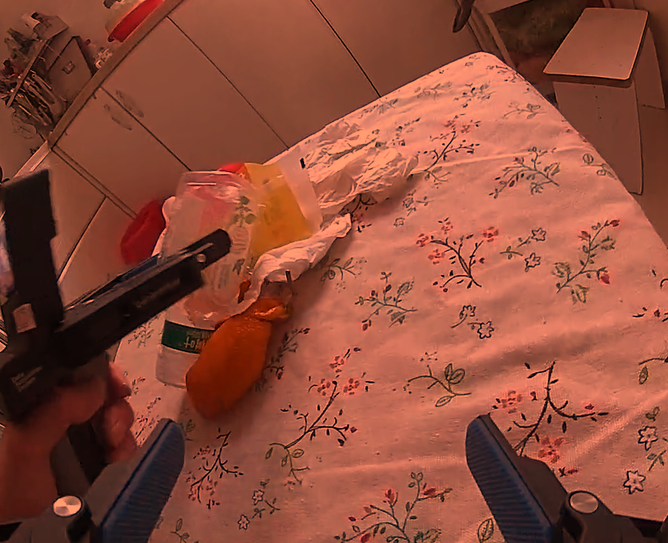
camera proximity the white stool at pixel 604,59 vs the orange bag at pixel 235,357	orange bag
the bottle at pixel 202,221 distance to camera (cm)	27.3
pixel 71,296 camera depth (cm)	118.9
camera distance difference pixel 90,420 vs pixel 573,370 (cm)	3.4
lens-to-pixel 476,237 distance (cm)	22.6
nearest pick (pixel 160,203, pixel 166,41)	pixel 166,41
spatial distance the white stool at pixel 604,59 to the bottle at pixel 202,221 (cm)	70.8
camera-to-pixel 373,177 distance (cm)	30.0
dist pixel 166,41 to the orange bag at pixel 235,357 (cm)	121.8
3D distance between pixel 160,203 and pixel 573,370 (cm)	156.3
